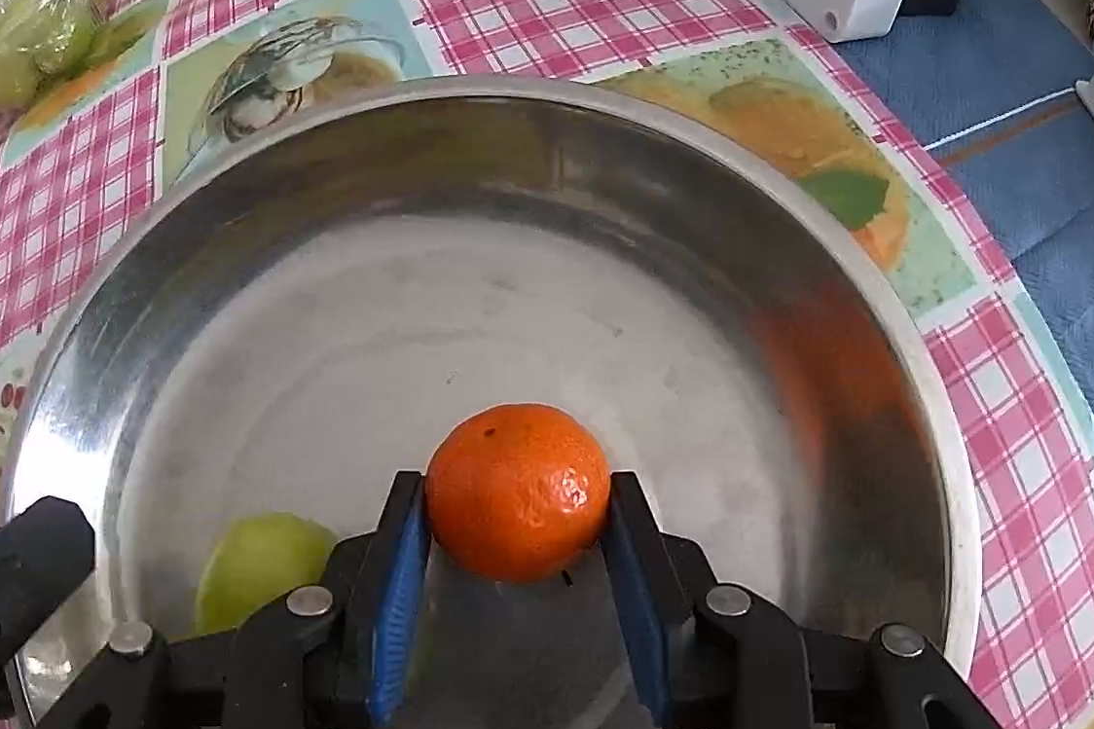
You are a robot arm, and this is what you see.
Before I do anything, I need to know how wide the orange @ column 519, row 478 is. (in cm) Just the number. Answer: 3.4
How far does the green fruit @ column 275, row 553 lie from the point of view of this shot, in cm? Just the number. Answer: 10.5
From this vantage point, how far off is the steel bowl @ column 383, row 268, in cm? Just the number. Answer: 16.4
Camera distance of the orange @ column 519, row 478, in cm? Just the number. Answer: 10.4
